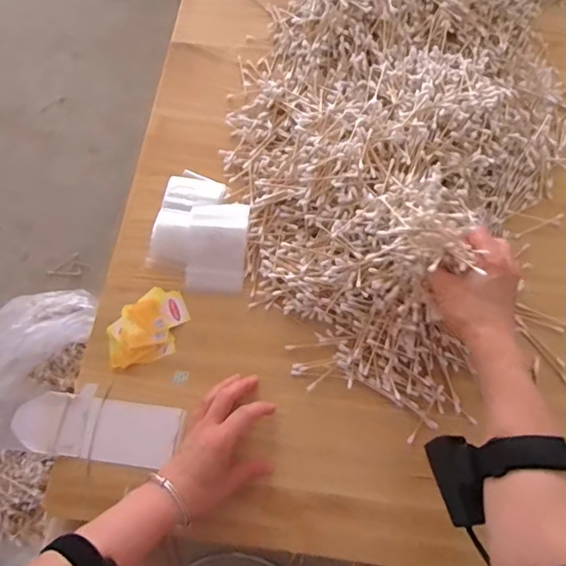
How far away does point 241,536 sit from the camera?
0.491 meters

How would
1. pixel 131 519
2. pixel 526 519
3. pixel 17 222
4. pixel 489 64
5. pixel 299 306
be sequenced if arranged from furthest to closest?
pixel 17 222 → pixel 489 64 → pixel 299 306 → pixel 131 519 → pixel 526 519

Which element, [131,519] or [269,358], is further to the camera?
[269,358]

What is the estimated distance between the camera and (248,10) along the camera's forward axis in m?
0.716

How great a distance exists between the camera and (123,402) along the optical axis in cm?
54.7

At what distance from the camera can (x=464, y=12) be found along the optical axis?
639mm

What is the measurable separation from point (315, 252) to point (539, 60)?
41.6 centimetres

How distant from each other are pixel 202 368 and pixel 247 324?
0.068 metres

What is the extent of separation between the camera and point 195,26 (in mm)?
697

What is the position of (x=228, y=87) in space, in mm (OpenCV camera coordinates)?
(-71, -259, 656)

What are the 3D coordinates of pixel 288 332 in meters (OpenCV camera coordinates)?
(0.006, 0.054, 0.557)

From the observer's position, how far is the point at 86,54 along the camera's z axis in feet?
4.194

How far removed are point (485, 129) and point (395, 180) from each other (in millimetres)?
133

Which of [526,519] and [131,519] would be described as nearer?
[526,519]

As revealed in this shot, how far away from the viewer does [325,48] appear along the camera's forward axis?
0.635 m

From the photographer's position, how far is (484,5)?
0.640m

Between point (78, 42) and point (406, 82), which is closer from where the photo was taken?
point (406, 82)

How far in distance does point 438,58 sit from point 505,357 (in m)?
0.399

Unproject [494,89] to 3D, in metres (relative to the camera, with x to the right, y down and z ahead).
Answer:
(0.248, -0.227, 0.574)

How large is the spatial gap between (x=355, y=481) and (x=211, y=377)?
0.183m

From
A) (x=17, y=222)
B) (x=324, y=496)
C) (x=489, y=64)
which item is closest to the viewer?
(x=324, y=496)

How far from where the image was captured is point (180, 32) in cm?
69.4

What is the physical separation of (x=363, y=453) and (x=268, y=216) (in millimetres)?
279
